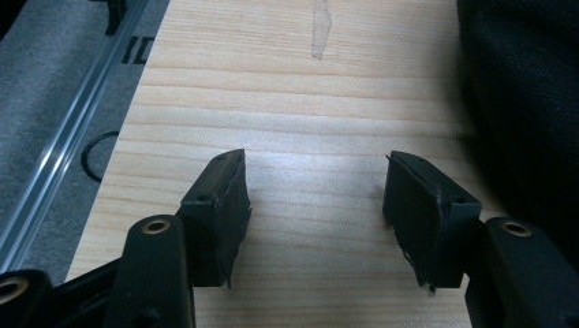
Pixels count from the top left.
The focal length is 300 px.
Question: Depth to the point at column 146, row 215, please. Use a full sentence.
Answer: The depth at the point at column 146, row 215 is 143 mm.

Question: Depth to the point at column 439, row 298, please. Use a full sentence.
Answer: The depth at the point at column 439, row 298 is 130 mm.

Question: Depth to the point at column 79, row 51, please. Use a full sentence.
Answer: The depth at the point at column 79, row 51 is 1051 mm.

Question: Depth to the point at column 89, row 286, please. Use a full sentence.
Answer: The depth at the point at column 89, row 286 is 65 mm.

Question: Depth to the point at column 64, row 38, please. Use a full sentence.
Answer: The depth at the point at column 64, row 38 is 1075 mm.

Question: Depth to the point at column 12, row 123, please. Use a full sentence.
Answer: The depth at the point at column 12, row 123 is 935 mm.

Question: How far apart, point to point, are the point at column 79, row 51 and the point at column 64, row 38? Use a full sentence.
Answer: Between the point at column 79, row 51 and the point at column 64, row 38, the distance is 93 mm.

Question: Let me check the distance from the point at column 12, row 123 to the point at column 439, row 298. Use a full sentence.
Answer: The Euclidean distance from the point at column 12, row 123 to the point at column 439, row 298 measures 1256 mm.

